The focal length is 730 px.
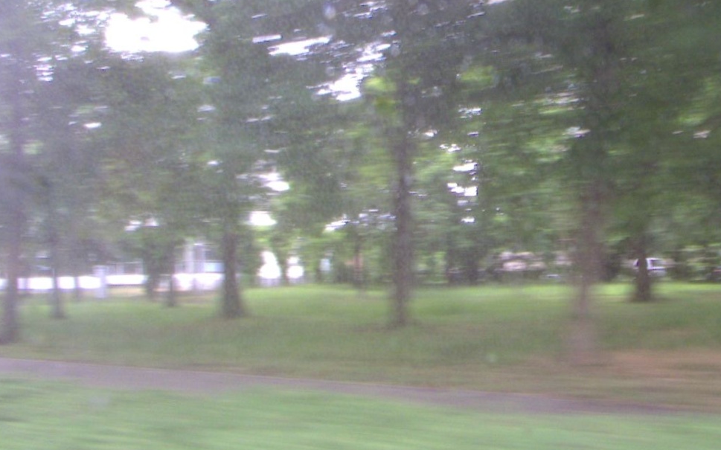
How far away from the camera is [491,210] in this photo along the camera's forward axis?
518 inches

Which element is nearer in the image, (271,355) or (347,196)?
(347,196)

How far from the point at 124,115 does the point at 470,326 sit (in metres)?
7.53

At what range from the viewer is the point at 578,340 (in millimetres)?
8963

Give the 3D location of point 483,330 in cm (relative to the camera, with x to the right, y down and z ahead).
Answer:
(243, 199, 1412)

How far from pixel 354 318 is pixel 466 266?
27138 mm

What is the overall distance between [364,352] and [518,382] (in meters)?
3.47

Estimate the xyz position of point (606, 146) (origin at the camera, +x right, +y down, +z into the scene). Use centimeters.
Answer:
(293, -92, 848)

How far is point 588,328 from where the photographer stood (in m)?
8.93

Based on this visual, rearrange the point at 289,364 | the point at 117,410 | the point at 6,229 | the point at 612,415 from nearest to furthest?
the point at 117,410
the point at 612,415
the point at 289,364
the point at 6,229

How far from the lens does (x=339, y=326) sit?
15.9m

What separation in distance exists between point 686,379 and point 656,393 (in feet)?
2.24

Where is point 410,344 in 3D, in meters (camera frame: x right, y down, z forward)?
(0.83, 1.89, 11.98)

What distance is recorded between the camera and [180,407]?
221 inches

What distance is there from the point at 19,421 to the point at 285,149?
386 centimetres

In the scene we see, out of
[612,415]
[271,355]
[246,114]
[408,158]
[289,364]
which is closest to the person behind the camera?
[612,415]

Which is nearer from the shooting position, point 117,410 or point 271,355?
point 117,410

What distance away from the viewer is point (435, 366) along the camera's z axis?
979cm

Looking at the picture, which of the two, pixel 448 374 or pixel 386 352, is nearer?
pixel 448 374

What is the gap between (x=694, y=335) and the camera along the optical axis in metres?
9.94

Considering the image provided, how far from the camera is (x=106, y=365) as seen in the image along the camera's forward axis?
11.2 meters

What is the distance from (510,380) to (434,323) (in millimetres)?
6937

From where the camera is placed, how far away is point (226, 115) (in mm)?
8333
